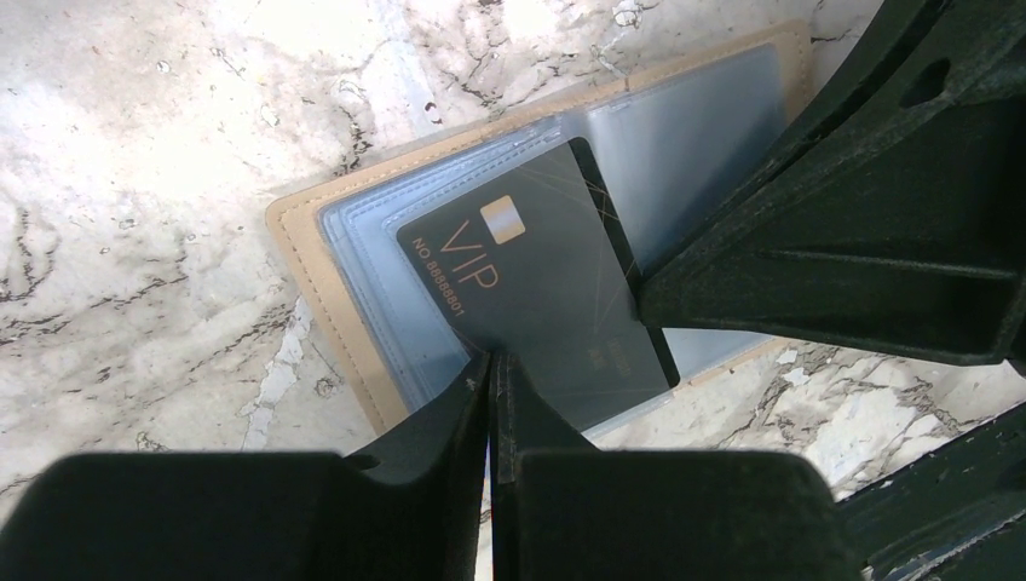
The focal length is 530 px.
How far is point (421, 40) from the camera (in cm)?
13.3
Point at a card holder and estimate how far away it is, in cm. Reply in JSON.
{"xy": [681, 124], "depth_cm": 15.1}
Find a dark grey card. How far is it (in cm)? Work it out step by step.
Position in the image: (518, 253)
Endpoints: (462, 340), (630, 260)
Apparent size = sqrt((630 - 462)^2 + (340 - 260)^2) = 186 px
True size ≈ 5.4 cm
Distance = focal length * true size / apparent size = 530 * 5.4 / 186 = 15.4 cm
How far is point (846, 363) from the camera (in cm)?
20.7
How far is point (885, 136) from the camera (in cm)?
10.0
